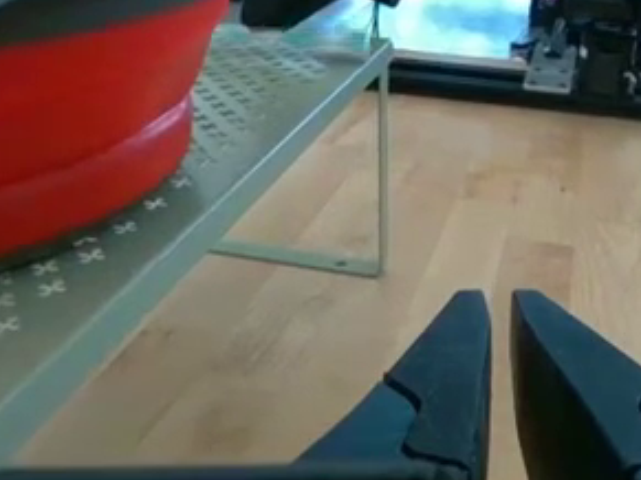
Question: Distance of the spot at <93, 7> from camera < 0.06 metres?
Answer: No

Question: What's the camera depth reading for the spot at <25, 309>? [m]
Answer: 0.19 metres from the camera.

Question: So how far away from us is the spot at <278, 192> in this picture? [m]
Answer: The spot at <278, 192> sits about 0.58 metres away.

